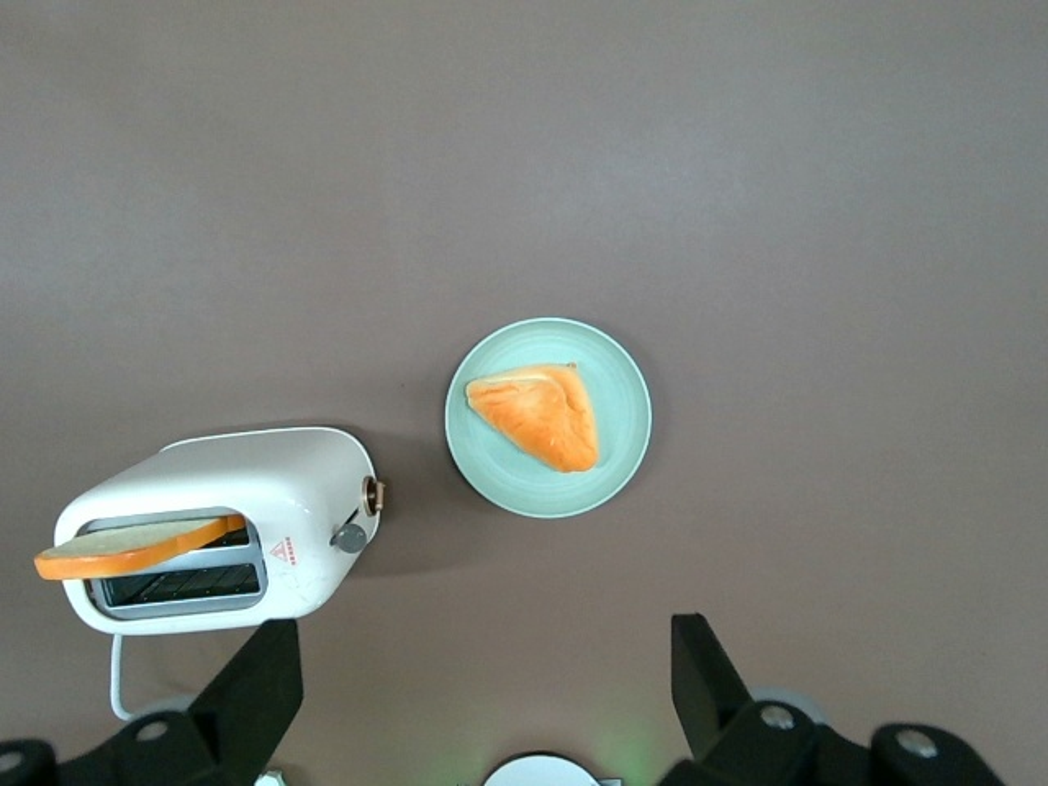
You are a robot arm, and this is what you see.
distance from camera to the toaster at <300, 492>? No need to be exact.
Close to 498 millimeters.
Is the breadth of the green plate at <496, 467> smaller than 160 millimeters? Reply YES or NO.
NO
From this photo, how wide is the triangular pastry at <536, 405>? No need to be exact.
93 millimeters, roughly.
